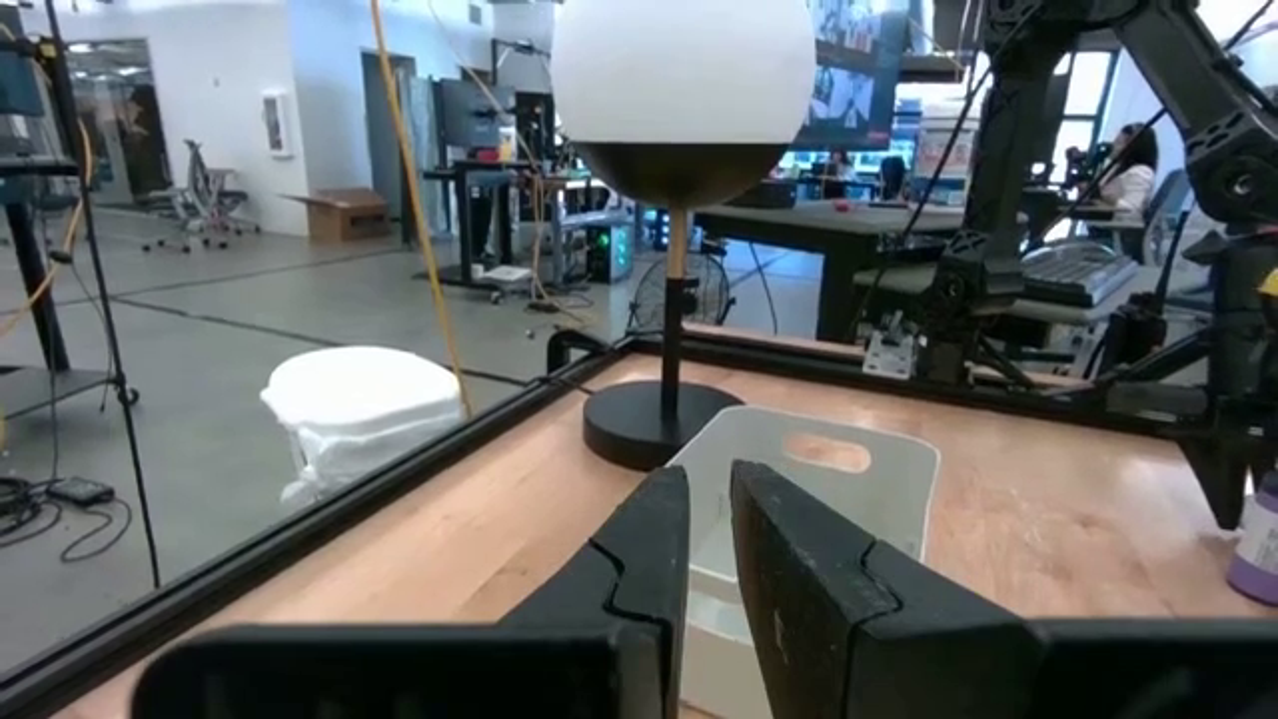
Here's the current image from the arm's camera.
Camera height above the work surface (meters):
0.259
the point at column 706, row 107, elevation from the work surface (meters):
0.273
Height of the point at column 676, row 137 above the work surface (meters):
0.253
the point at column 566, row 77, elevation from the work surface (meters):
0.288
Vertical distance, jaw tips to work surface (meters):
0.203
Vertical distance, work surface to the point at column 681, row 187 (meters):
0.219
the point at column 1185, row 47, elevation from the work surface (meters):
0.334
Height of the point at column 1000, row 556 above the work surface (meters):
0.000
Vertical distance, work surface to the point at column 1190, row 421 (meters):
0.079
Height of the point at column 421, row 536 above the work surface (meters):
0.000
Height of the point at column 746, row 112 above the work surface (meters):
0.271
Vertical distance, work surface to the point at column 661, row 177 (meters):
0.225
